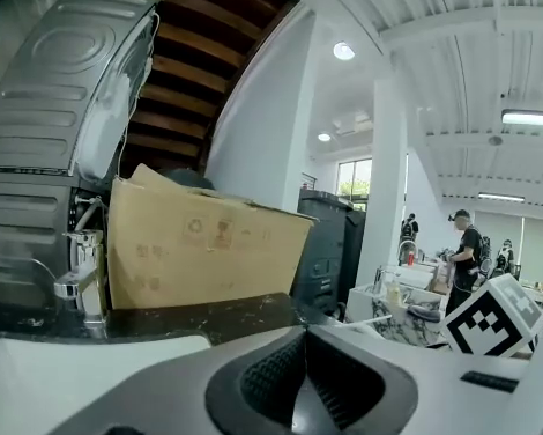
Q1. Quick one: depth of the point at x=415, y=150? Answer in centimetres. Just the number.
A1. 233

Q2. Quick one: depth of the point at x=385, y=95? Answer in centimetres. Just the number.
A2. 127

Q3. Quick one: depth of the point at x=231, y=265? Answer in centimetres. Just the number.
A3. 44

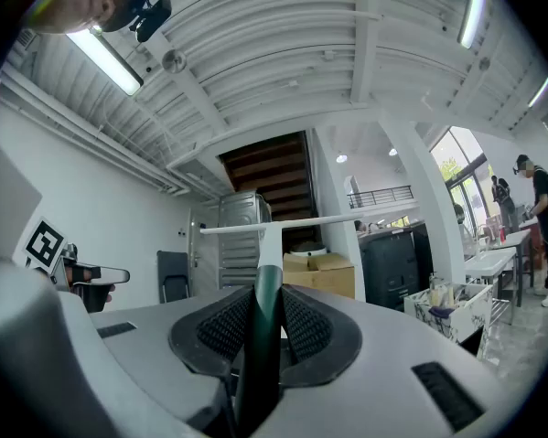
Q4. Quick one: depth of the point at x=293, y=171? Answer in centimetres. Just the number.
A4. 216

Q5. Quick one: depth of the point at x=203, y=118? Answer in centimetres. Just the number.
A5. 137

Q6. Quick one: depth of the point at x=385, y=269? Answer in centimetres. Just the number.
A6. 103

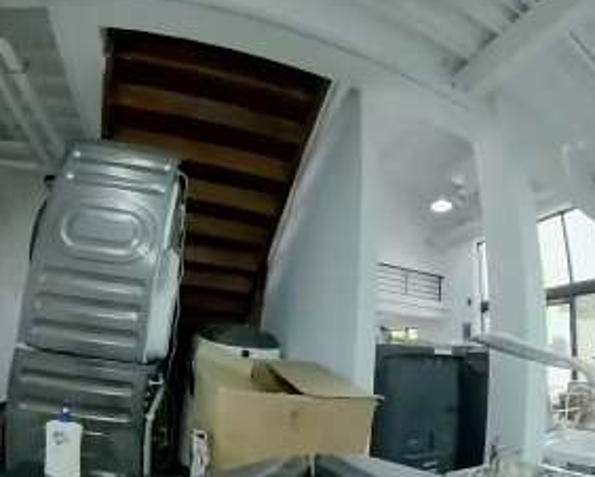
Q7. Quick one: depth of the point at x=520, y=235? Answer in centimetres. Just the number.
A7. 152

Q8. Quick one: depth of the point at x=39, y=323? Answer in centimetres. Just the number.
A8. 91

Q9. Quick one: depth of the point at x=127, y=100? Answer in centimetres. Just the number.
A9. 172

